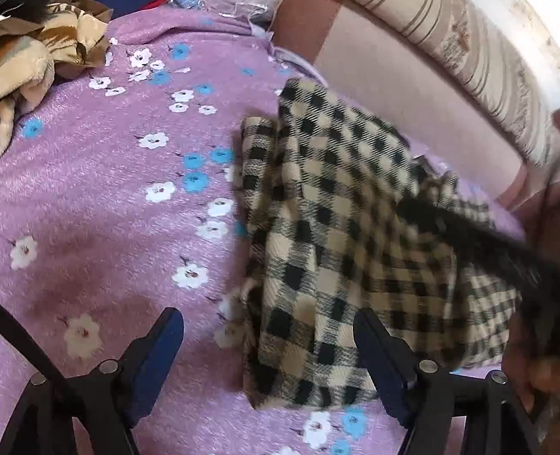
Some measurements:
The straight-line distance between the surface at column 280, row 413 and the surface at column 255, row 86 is 14.2in.
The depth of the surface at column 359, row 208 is 8.3in.
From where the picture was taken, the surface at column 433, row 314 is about 7.2in away.
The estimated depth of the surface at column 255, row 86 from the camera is 12.9in.
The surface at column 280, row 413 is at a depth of 5.5in.
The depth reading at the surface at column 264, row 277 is 6.0in.
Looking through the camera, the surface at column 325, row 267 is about 6.9in away.
